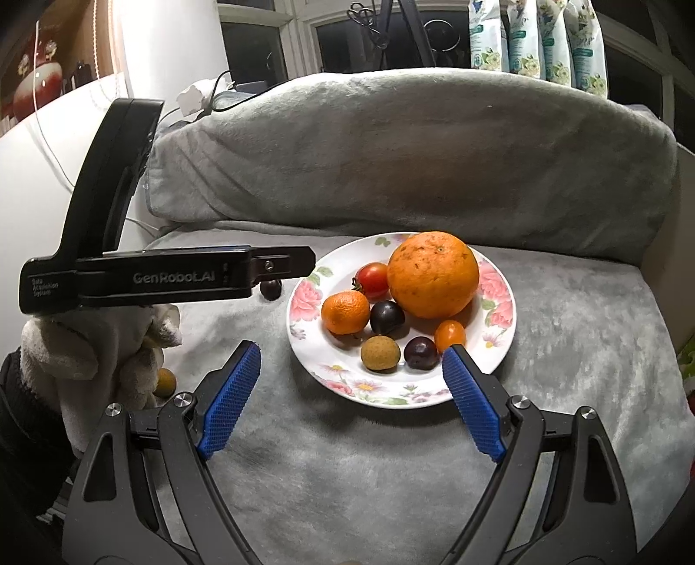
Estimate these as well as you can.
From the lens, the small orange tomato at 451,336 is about 6.8in away.
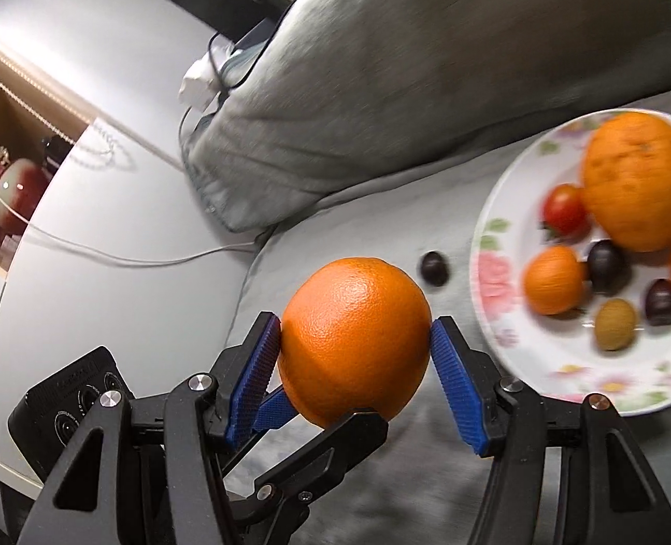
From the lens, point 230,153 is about 15.5in away.
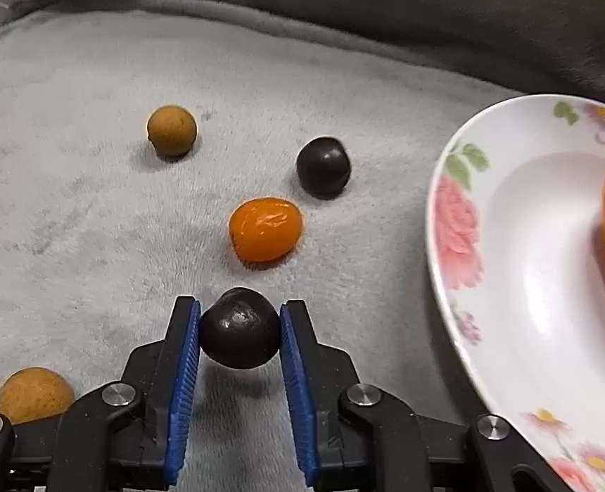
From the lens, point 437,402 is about 5.3in away.
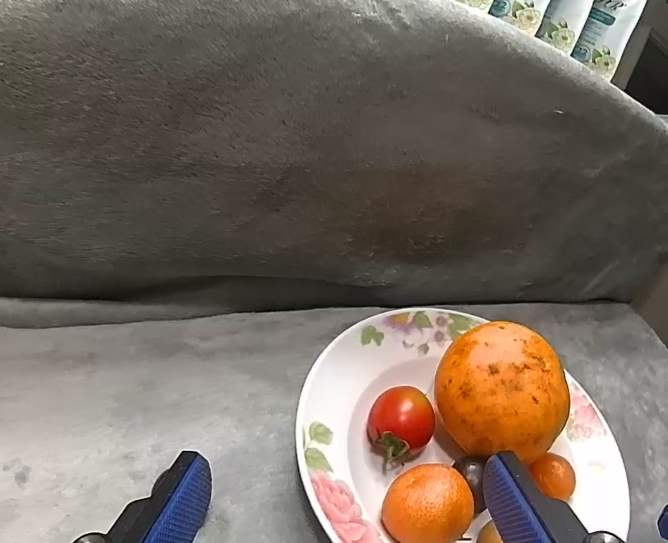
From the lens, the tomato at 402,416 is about 7.2in away.
